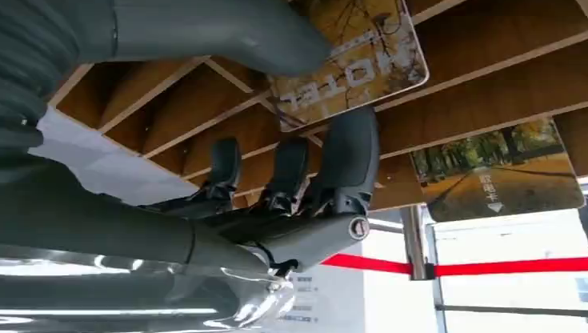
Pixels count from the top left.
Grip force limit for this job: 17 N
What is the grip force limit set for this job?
17 N
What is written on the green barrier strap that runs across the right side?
The barrier strap is red, not green, and no writing can be seen on it.
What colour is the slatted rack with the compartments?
The rack is brown.
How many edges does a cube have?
12 edges
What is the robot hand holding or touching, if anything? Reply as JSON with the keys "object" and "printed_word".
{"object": "card", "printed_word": "MOTEL"}
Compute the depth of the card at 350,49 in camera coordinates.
111 mm from the camera.
